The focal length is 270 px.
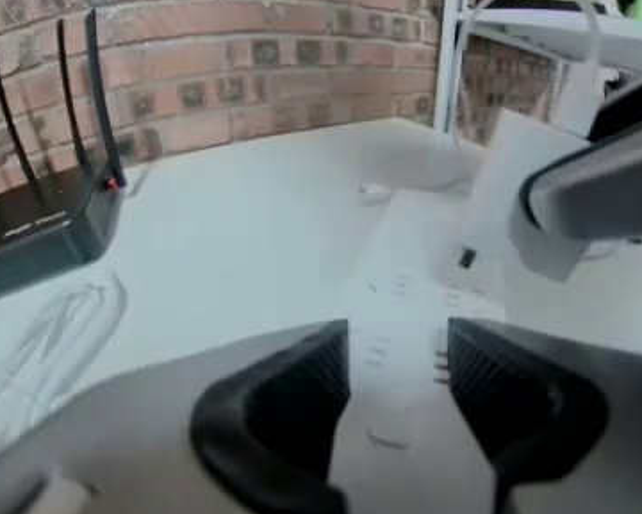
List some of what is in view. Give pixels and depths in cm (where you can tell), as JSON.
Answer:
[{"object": "strip", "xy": [405, 316]}, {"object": "charger", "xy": [509, 202], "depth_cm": 8.0}]

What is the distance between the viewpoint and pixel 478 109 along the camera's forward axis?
654 mm

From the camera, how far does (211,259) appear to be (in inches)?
8.75

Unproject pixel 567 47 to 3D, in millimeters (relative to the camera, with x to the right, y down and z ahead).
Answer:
(671, -558, 385)

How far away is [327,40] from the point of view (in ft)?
1.27

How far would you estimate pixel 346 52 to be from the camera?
417mm

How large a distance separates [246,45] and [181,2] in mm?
123

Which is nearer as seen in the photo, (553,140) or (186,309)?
(553,140)

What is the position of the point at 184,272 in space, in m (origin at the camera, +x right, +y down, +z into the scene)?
(-0.107, 0.015, 0.212)

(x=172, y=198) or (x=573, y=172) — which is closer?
(x=573, y=172)

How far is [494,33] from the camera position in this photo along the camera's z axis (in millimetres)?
437

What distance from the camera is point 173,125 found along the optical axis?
1.272 ft

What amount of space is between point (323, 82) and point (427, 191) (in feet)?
1.08

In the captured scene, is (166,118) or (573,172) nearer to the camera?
(573,172)

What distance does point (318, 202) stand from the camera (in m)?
0.28

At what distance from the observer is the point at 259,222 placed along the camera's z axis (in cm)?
26.0

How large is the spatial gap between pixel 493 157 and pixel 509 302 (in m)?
0.12

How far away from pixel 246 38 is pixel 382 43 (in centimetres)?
27.9
